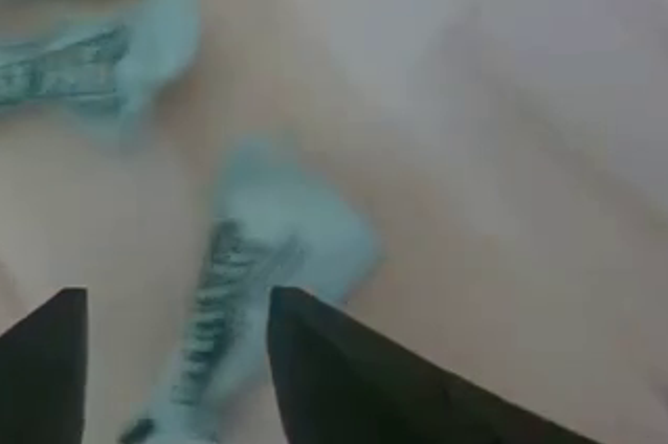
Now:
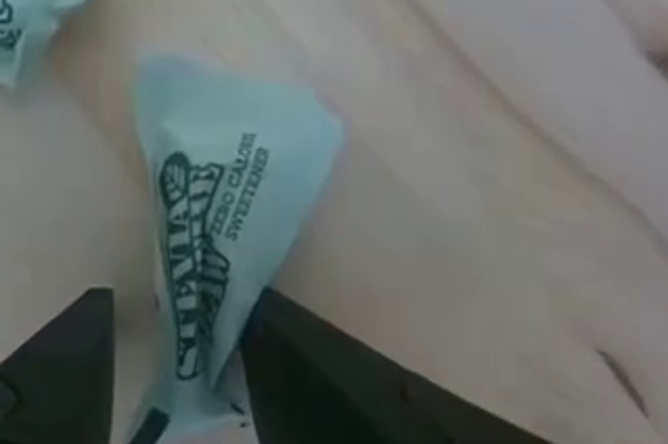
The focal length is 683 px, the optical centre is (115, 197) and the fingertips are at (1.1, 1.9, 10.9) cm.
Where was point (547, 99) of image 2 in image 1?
[615, 154]
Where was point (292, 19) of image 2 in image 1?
[366, 84]
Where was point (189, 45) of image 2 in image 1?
[270, 106]
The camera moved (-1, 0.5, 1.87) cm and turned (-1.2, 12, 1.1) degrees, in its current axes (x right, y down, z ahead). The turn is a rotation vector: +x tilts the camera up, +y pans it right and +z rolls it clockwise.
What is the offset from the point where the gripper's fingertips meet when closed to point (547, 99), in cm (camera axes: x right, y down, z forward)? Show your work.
Same point in image 1: (615, 154)
Lens distortion: small
With the camera's turn undone = (615, 154) rotated by (1.2, -12, -1.1) degrees = (422, 138)
Shift in x = 422 - 547 = -125 px
Pixels from centre = 422 - 115 = 307 px
Depth = (focal length · move right - pixels from centre · move ahead) / shift = (683 · (-1) - 307 · 1.87) / (-125) = (-683 - 574.09) / (-125) = -1257.09 / (-125) = 10.1 cm
Right of the camera = (x - centre x) · depth / focal length = (547 - 115) · 10.1 / 683 = 6.4 cm
Down from the camera = (y - centre y) · depth / focal length = (99 - 197) · 10.1 / 683 = -1.4 cm
Offset = (right, down, depth) - fingertips = (6.4, -1.4, 10.1) - (1.1, 1.9, 10.9) = (5.3, -3.3, -0.8) cm
Between the fingers? no
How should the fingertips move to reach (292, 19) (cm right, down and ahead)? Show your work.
Same point in image 1: (366, 84)
Lens distortion: small
With the camera's turn undone = (366, 84) rotated by (1.2, -12, -1.1) degrees = (212, 72)
Shift in x = 212 - 292 = -80 px
Pixels from centre = 212 - 115 = 97 px
Depth = (focal length · move right - pixels from centre · move ahead) / shift = (683 · (-1) - 97 · 1.87) / (-80) = (-683 - 181.39) / (-80) = -864.39 / (-80) = 10.8 cm
Right of the camera = (x - centre x) · depth / focal length = (292 - 115) · 10.8 / 683 = 2.8 cm
Down from the camera = (y - centre y) · depth / focal length = (19 - 197) · 10.8 / 683 = -2.8 cm
Offset = (right, down, depth) - fingertips = (2.8, -2.8, 10.8) - (1.1, 1.9, 10.9) = (1.7, -4.7, -0.1) cm
Between the fingers? no
